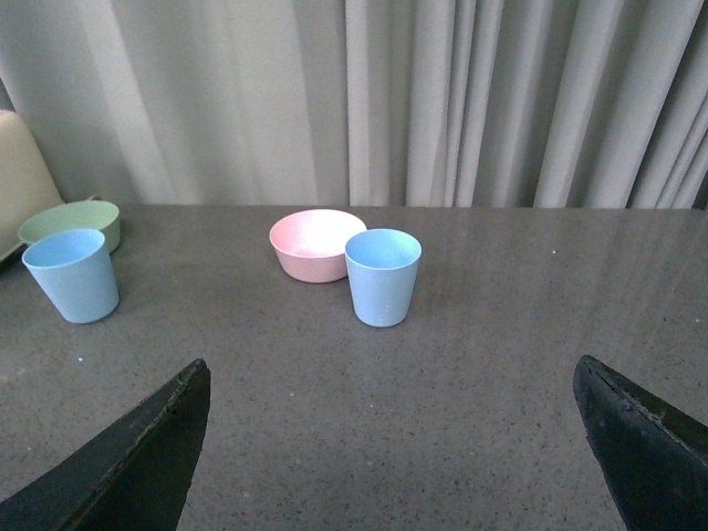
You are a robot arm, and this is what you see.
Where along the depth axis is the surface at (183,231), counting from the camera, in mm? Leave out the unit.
644

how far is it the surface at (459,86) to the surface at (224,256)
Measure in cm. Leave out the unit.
38.9

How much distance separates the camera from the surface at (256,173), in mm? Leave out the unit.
710

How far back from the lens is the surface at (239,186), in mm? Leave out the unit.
729

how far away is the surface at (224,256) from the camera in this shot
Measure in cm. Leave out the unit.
58.8

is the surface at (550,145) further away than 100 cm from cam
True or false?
false

